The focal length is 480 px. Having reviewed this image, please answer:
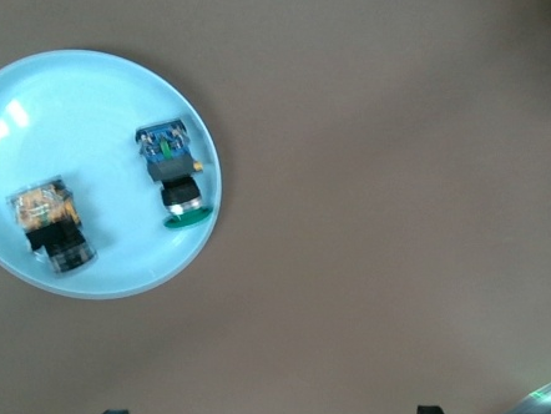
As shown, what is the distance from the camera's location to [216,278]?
0.423 m

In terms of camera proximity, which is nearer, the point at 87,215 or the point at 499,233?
the point at 87,215

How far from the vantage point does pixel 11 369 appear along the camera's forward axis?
16.34 inches

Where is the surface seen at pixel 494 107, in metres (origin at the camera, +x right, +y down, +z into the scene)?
(0.194, -0.088, 0.421)

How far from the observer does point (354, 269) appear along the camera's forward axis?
1.456 feet

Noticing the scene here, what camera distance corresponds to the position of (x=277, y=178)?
1.334 ft

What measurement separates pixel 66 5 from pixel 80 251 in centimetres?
17.4

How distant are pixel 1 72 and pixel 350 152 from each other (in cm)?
25.9

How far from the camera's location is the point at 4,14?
343mm

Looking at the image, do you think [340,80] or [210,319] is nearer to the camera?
[340,80]

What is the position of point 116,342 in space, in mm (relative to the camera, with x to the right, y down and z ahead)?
(-138, 119, 424)

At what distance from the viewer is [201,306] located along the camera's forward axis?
0.428m

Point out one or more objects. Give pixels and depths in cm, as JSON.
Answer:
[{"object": "plate", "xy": [66, 104], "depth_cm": 36.3}]

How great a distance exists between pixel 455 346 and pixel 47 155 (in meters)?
0.421

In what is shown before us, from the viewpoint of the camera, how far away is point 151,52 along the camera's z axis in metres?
0.364

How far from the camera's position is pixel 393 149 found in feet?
1.365

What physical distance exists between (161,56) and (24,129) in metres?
0.112

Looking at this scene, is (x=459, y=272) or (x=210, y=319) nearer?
(x=210, y=319)
